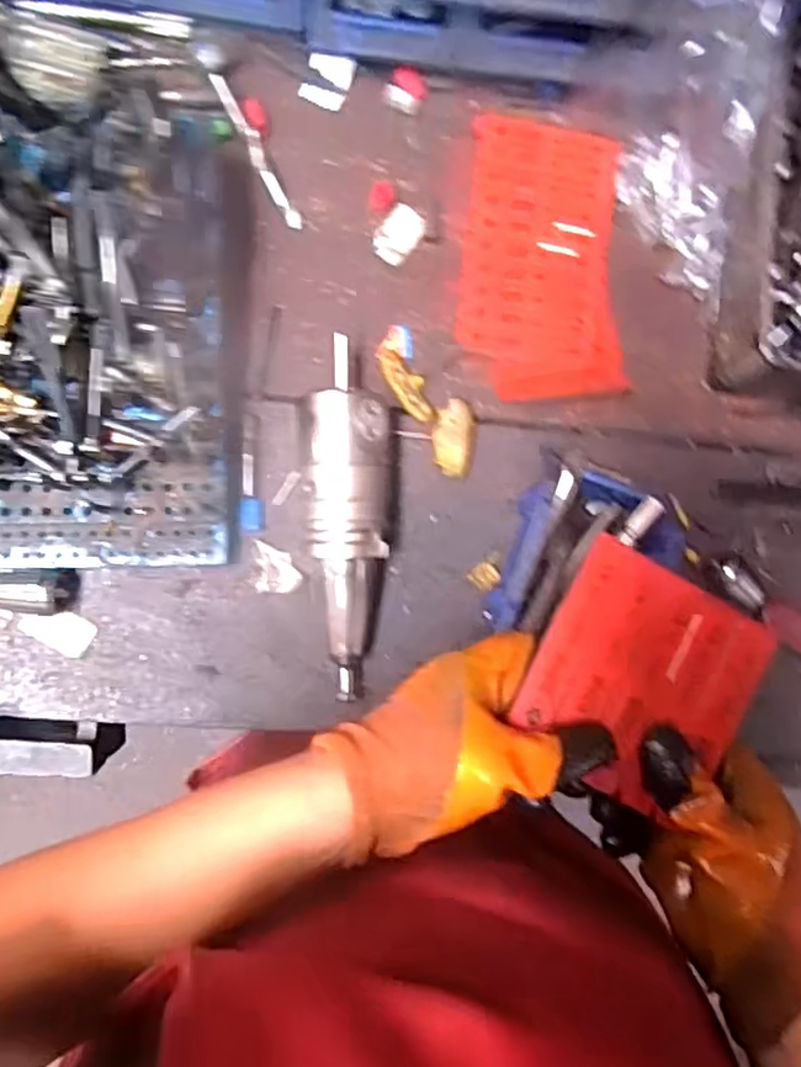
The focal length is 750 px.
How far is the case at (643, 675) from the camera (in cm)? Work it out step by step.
Endpoints: (699, 587), (587, 781)
Physical span ≈ 11.6 cm
Apparent span = √((699 − 587)² + (781 − 587)²) = 224 px
Distance from the camera = focal length × physical span ÷ apparent span = 750 × 11.6 ÷ 224 = 38.8 cm
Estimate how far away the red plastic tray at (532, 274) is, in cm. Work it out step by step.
Endpoints: (530, 117), (541, 401)
Physical span ≈ 21.3 cm
Apparent span = √((541 − 530)² + (401 − 117)²) = 284 px
Distance from the camera = focal length × physical span ÷ apparent span = 750 × 21.3 ÷ 284 = 56.2 cm
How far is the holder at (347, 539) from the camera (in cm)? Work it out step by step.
Endpoints: (347, 336), (347, 702)
Physical span ≈ 25.7 cm
Apparent span = 702 − 336 = 366 px
Distance from the camera = focal length × physical span ÷ apparent span = 750 × 25.7 ÷ 366 = 52.7 cm
